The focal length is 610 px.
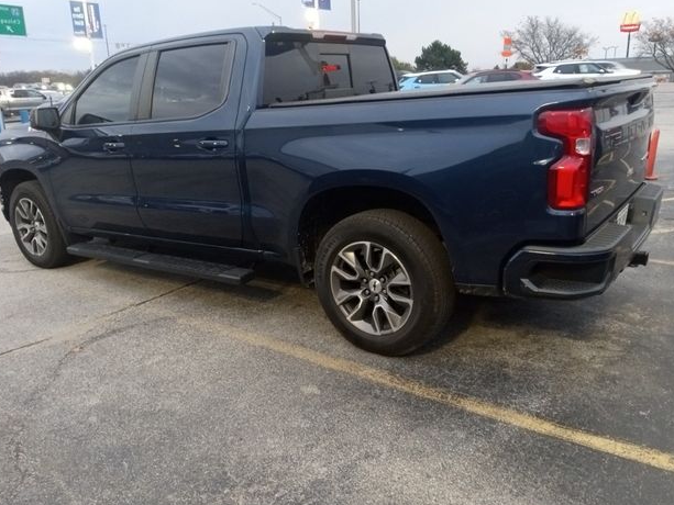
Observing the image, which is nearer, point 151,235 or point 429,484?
point 429,484

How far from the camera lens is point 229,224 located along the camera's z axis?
4.10 metres

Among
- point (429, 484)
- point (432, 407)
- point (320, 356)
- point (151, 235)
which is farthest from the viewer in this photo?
point (151, 235)

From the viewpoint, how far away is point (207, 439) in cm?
290

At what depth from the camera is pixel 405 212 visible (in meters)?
3.50

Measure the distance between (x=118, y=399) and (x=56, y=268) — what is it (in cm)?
297

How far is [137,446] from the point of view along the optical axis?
2.87 meters

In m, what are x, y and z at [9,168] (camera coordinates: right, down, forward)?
(-3.00, -0.77, 5.57)

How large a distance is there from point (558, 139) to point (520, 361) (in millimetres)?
1375

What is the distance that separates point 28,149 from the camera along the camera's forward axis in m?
5.36

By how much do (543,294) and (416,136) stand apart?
1019 millimetres

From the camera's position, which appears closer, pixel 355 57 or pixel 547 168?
pixel 547 168

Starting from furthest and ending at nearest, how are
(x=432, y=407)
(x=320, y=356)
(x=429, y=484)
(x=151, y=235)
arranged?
1. (x=151, y=235)
2. (x=320, y=356)
3. (x=432, y=407)
4. (x=429, y=484)

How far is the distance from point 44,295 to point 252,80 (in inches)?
105

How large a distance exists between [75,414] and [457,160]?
7.77ft

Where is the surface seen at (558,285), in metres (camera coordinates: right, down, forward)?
(1.09, 0.17, 3.01)

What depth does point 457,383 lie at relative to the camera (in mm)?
3324

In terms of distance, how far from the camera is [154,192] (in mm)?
4434

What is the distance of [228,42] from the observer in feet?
13.3

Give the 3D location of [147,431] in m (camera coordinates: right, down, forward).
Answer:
(-0.93, 0.88, 2.99)

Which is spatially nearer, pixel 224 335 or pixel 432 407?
pixel 432 407

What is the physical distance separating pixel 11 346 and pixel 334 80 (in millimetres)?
2932

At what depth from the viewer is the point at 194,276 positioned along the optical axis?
422 cm
